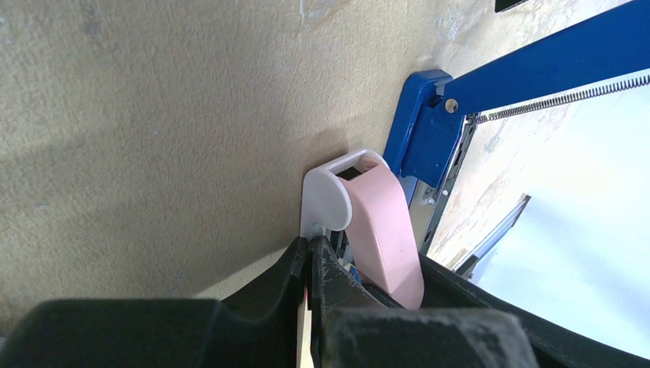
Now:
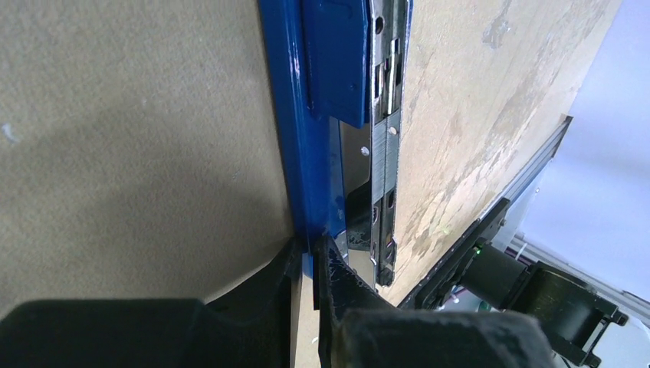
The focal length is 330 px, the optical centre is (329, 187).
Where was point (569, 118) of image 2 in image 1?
[528, 197]
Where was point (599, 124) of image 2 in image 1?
[549, 206]
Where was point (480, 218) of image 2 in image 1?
[455, 270]
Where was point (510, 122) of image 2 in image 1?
[489, 198]
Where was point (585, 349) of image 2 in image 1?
out of view
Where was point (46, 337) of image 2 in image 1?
on the gripper
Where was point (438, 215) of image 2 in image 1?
hidden
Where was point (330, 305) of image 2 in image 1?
on the gripper
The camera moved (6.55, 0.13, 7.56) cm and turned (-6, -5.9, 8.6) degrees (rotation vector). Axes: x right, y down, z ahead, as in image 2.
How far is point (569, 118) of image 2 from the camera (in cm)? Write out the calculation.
Same point in image 1: (528, 197)
Lens distortion: small
Without the rotation = (528, 197) rotated by (6, 5.9, -8.6) degrees = (576, 127)
Shift in y = 127 - 118 = 9 px, too small to triangulate
Estimated depth: about 51.7 cm
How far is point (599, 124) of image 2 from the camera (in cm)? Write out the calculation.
Same point in image 1: (549, 206)
Lens distortion: small
Without the rotation = (549, 206) rotated by (6, 5.9, -8.6) degrees = (601, 133)
Shift in y = 133 - 124 = 9 px, too small to triangulate
Estimated depth: about 49.0 cm
